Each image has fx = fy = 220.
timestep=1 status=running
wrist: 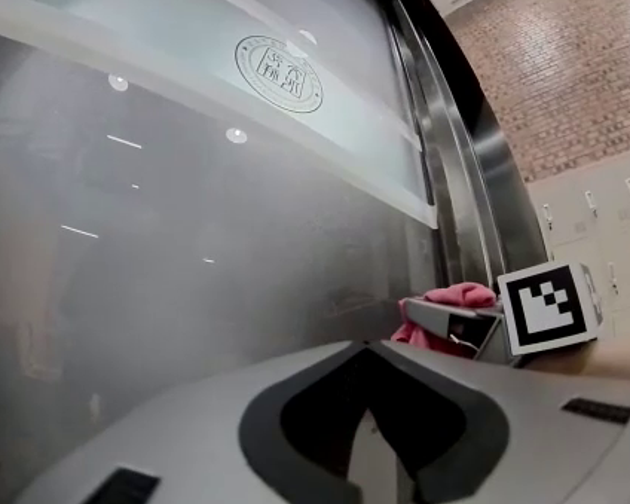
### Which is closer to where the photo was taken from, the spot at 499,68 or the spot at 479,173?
the spot at 479,173

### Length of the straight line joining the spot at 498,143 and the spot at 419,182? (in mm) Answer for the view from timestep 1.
1251 mm

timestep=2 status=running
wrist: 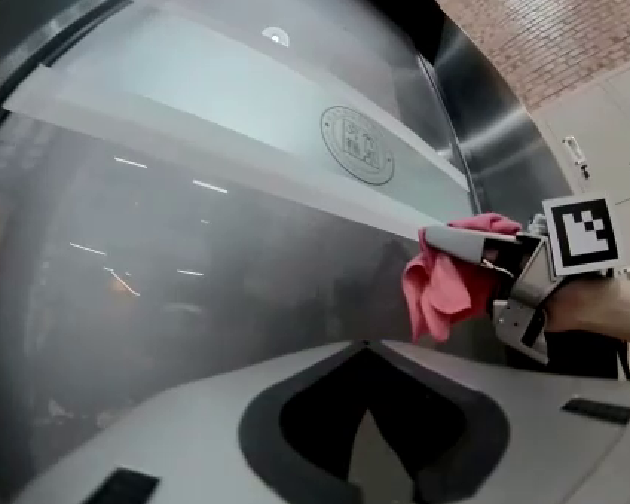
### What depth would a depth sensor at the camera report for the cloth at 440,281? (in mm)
203 mm

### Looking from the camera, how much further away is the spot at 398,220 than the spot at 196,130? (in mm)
107 mm

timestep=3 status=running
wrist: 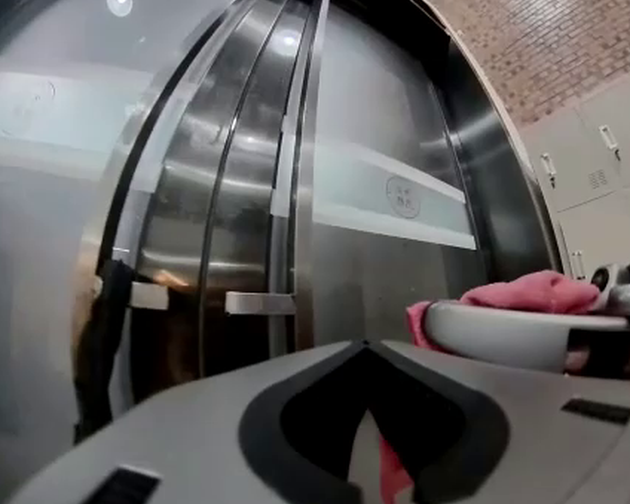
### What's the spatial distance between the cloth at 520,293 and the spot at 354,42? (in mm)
1036 mm

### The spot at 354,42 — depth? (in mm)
669 mm

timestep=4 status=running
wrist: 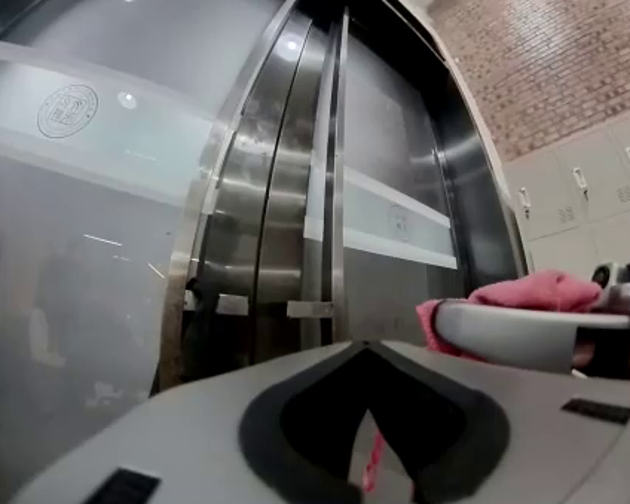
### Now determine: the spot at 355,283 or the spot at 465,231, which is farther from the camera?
the spot at 465,231

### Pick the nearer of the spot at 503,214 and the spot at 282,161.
the spot at 282,161

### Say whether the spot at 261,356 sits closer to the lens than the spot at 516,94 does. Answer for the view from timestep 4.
yep

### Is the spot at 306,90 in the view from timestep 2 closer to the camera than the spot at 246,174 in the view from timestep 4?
yep

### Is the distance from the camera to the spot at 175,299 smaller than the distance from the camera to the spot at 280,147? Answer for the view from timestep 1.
yep

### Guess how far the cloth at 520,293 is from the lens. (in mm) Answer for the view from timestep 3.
90 mm

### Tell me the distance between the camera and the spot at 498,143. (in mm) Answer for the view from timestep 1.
1028 mm

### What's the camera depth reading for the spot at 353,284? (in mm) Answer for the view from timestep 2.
209 mm

